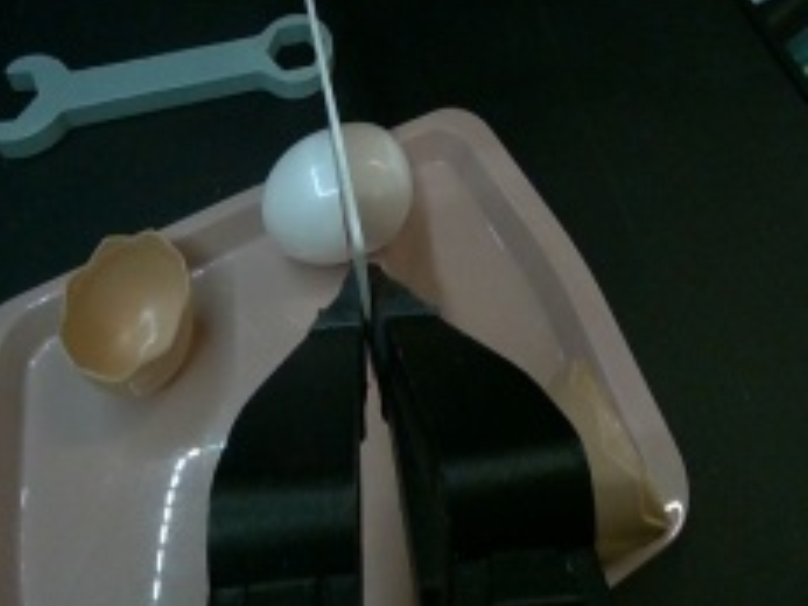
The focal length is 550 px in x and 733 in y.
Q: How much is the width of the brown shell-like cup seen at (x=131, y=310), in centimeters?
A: It's about 4.2 centimeters across.
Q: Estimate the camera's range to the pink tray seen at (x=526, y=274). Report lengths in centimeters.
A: The depth is 20.8 centimeters.
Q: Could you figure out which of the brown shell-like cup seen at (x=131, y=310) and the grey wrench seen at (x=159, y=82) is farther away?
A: I'd go with the grey wrench.
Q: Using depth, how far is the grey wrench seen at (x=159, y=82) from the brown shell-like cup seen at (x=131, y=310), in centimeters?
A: My estimate is 8.5 centimeters.
